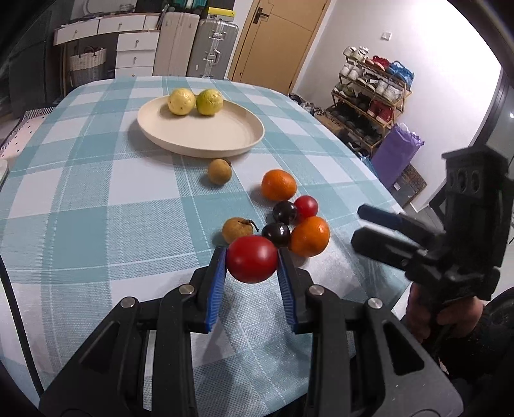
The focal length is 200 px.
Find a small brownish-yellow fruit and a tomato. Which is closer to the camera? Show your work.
Small brownish-yellow fruit: at (220, 170), depth ≈ 21.2 cm
Tomato: at (252, 257), depth ≈ 10.9 cm
Comparison: 10.9 < 21.2
Closer: tomato
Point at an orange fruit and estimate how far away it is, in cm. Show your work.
Location: (311, 235)
Edge pixels: (294, 253), (325, 222)
Size in pixels = √((325 − 294)² + (253 − 222)²) = 44 px
Real size ≈ 4.1 cm
Distance = focal length × real size / size in pixels = 200 × 4.1 / 44 = 18.6 cm
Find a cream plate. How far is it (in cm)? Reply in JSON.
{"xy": [225, 133], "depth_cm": 30.6}
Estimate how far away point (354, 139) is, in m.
1.578
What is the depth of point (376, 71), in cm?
120.9
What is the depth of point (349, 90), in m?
1.526
